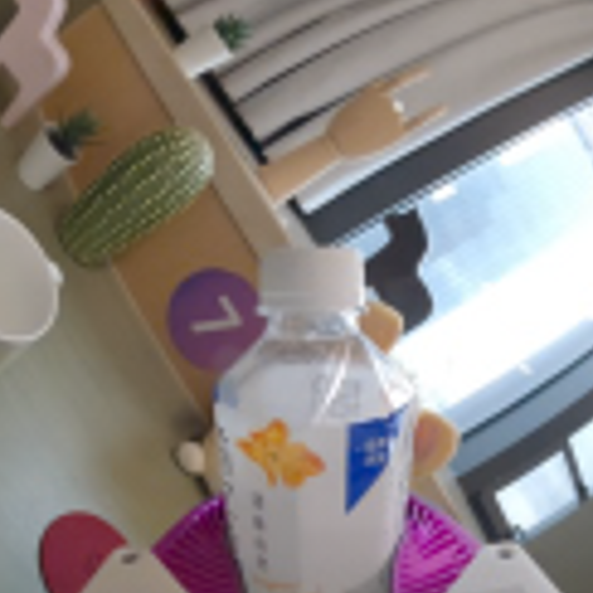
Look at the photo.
The camera sees the point at 172,157 at a depth of 37.5 centimeters.
Measured from the camera, the point at 376,585 is 9.3 centimeters away.
Relative to the camera, the point at 255,123 sits at a depth of 71.9 centimeters.
Of the point at 191,191 and the point at 449,191, the shallower in depth is the point at 191,191.
In this photo, of the point at 187,386 and the point at 308,454, the one closer to the camera is the point at 308,454.
Between the point at 308,454 and the point at 191,191, the distance is 36.2 centimeters.
